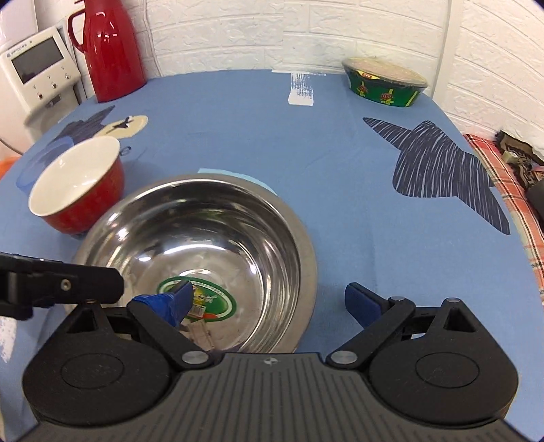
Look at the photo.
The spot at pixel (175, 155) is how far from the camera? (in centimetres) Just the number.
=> 27.3
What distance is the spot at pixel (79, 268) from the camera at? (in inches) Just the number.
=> 3.6
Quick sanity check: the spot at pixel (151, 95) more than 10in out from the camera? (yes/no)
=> Yes
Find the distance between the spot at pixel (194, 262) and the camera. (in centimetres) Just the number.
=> 15.6
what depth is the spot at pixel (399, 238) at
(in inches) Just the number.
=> 7.5
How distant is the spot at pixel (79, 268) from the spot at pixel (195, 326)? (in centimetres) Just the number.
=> 7.2
